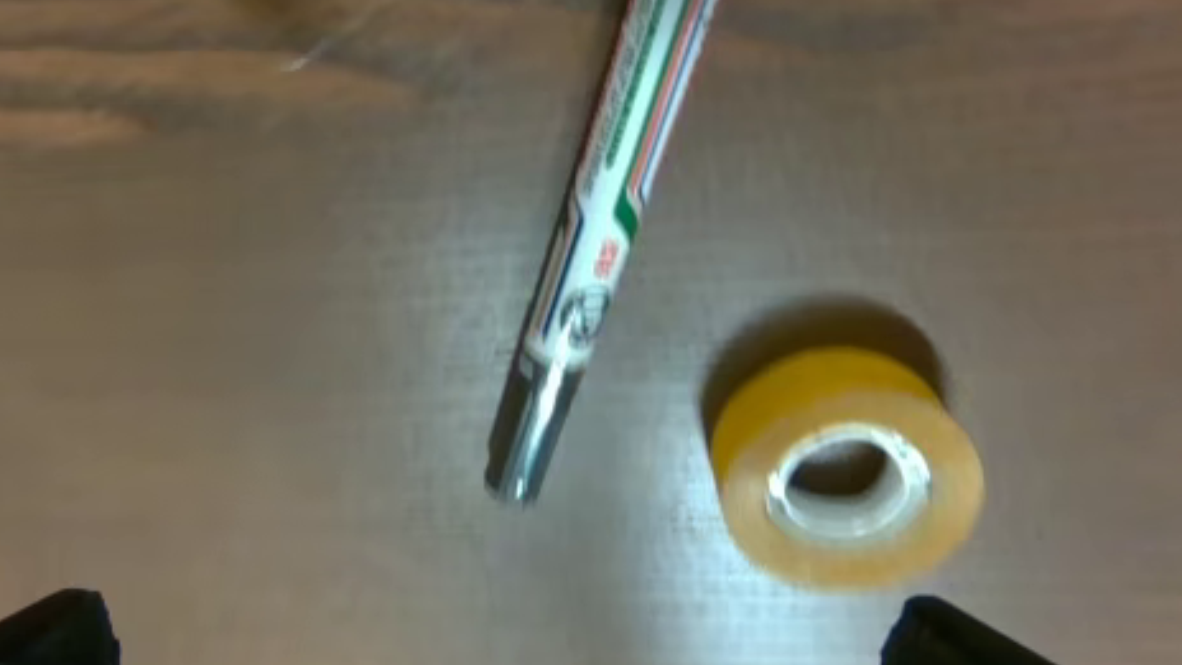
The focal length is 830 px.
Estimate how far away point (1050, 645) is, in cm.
22.4
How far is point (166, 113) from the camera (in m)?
0.182
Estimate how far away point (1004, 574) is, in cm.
21.6
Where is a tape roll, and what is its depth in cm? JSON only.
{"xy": [836, 398], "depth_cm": 17.8}
